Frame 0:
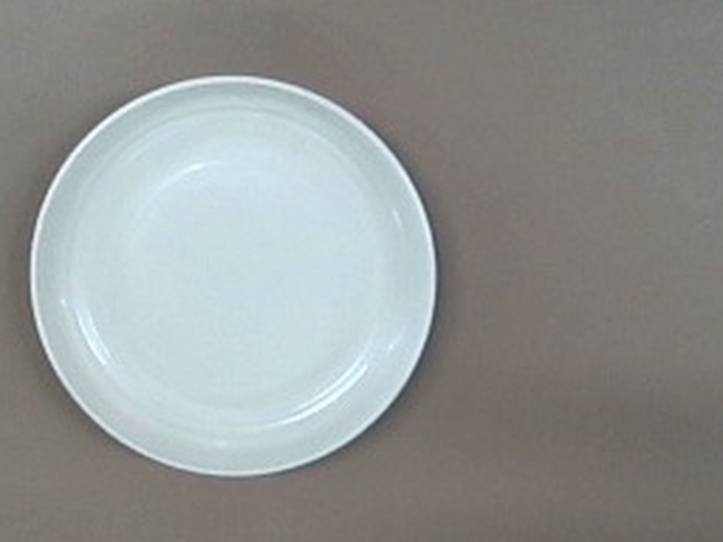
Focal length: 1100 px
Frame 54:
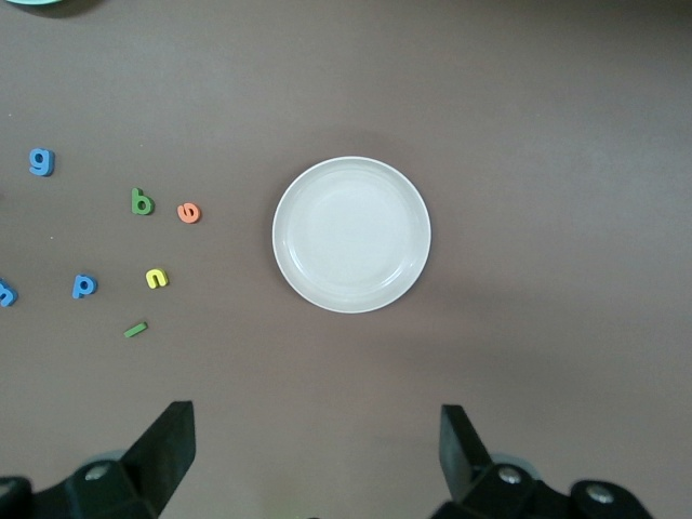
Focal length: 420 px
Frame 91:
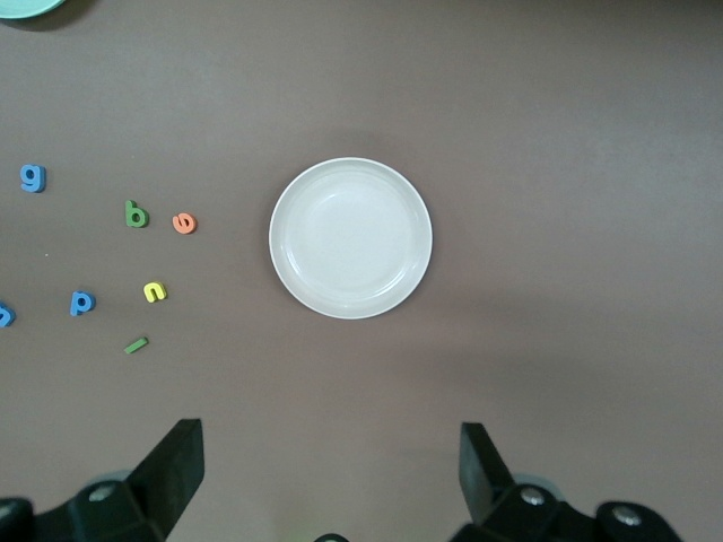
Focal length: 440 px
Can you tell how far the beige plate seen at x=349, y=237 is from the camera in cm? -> ~55.2 centimeters
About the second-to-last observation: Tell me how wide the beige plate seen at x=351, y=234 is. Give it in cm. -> ~19.9 centimeters
